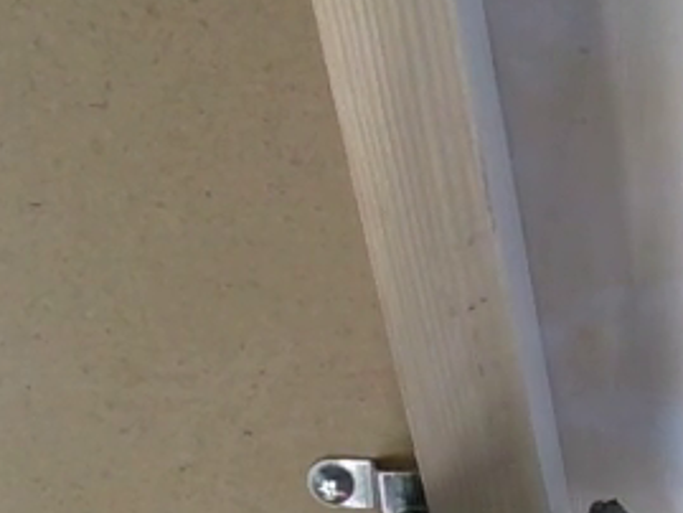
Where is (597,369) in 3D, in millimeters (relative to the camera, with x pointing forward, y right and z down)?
(147, 35, 15)

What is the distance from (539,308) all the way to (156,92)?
0.06 meters

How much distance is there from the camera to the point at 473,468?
0.13 meters

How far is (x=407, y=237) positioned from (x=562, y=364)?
0.04 m

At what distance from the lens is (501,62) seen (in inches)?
5.39

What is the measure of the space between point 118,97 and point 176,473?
5.1cm

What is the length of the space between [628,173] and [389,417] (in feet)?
0.15

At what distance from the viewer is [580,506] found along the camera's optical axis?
0.505 ft

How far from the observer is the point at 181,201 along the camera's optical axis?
14.2 centimetres

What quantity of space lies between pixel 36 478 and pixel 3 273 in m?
0.03

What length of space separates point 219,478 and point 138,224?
0.04 metres

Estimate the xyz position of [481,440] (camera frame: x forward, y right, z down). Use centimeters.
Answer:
(13.3, 1.7, 2.3)

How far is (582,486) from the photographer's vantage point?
15.3 centimetres

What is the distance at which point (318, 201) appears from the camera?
0.14 metres

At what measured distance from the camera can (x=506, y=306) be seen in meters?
0.13

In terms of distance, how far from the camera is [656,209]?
13.8 centimetres

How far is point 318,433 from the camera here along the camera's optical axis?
0.490ft

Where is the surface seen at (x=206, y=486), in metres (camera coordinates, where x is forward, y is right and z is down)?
(0.156, -0.018, 0.032)
